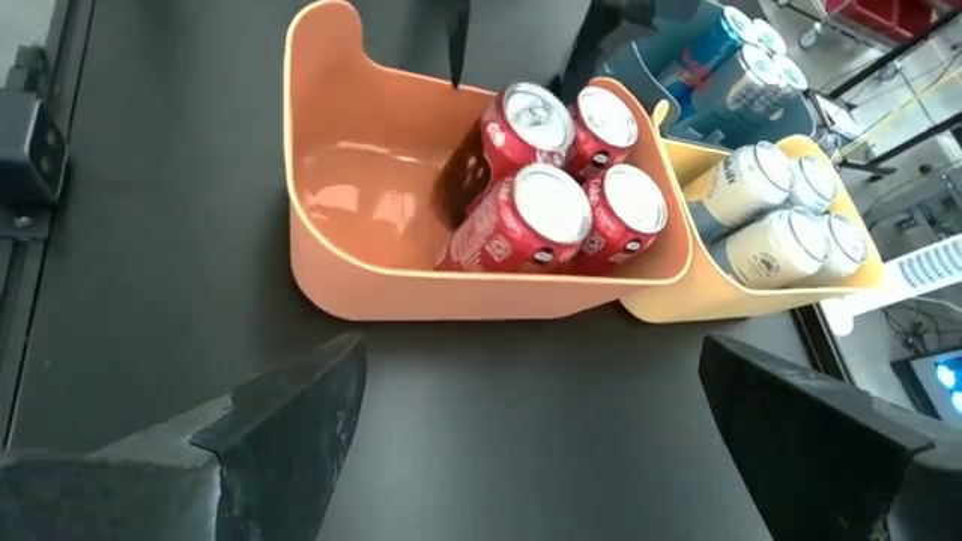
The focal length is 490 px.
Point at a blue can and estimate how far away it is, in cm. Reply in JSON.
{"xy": [729, 32], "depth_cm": 51.6}
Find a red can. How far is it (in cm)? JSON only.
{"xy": [519, 235], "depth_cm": 29.0}
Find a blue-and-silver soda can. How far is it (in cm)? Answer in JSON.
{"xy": [743, 188], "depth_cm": 44.8}
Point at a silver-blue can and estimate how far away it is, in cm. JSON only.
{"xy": [816, 181], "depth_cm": 47.9}
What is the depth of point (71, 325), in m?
0.261
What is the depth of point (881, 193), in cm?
300.9
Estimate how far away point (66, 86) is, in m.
0.318
